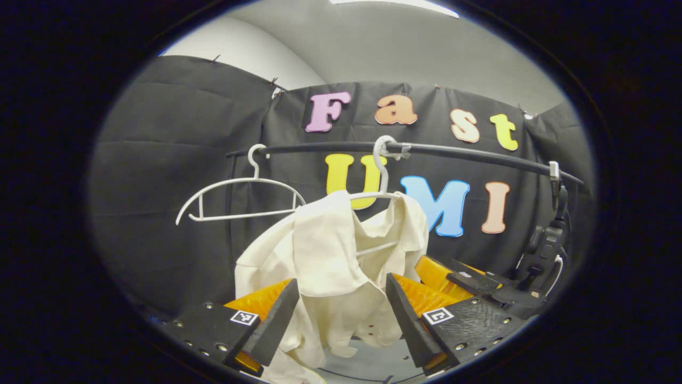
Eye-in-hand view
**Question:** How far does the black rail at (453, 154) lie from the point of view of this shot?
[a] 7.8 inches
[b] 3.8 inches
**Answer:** a

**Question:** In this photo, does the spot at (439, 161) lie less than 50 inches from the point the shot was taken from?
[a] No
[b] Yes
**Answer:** b

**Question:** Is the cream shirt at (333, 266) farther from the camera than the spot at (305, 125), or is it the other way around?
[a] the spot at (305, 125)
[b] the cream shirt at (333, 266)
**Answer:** a

